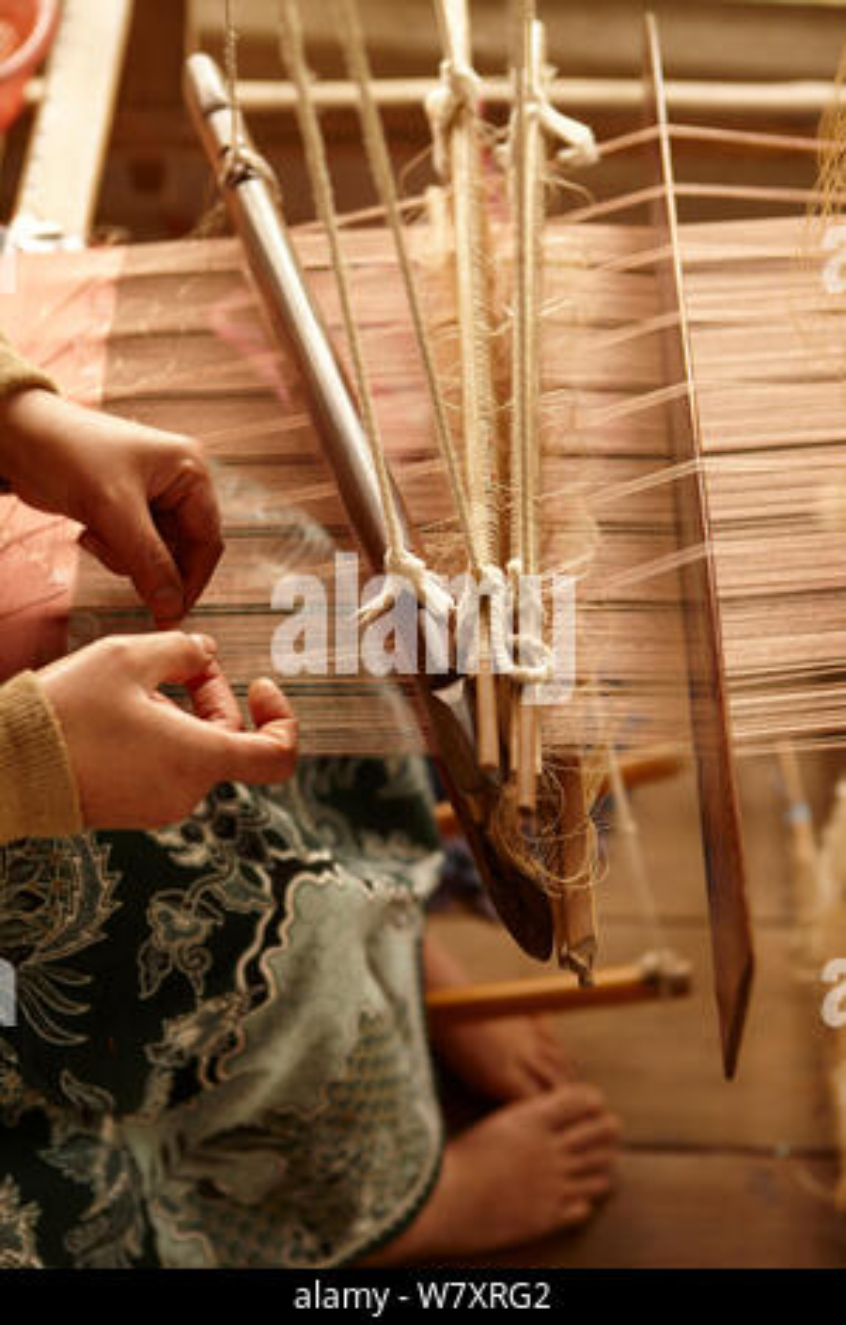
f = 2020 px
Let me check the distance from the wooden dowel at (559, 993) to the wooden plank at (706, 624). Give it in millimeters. ~619 mm.
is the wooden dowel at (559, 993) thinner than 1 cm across No.
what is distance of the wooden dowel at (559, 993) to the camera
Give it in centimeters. ~157.3 cm.
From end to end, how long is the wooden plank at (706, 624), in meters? ~0.508 m.
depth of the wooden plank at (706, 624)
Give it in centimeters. ~102.1 cm.
